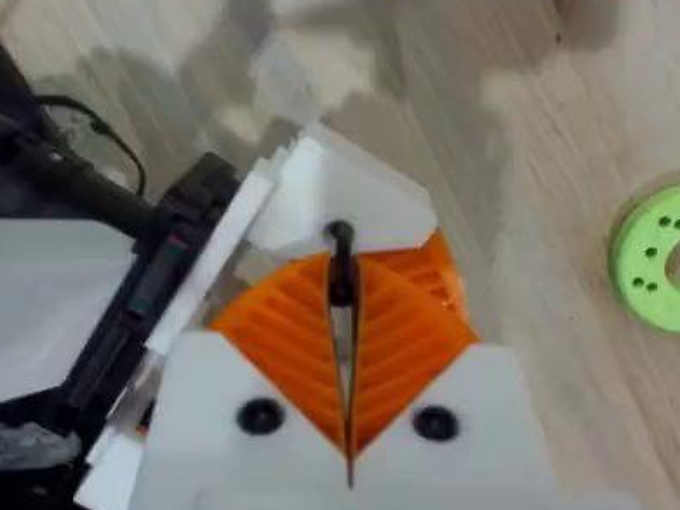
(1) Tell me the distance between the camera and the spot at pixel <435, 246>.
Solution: approx. 0.221 metres
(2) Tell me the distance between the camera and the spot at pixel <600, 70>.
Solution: approx. 0.352 metres
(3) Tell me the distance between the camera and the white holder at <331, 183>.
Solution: approx. 0.198 metres
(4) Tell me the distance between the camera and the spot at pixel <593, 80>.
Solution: approx. 0.354 metres
